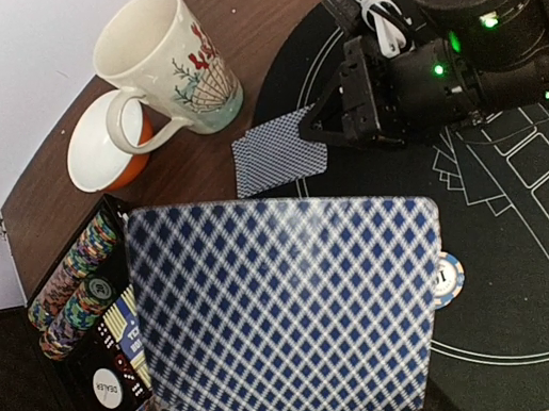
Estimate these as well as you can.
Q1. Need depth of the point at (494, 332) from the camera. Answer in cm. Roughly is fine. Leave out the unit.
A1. 23

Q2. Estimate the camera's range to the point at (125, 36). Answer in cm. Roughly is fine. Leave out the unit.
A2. 28

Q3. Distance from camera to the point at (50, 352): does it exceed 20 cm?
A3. Yes

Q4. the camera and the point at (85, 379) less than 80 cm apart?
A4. Yes

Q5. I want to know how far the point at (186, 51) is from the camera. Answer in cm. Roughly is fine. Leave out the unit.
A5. 26

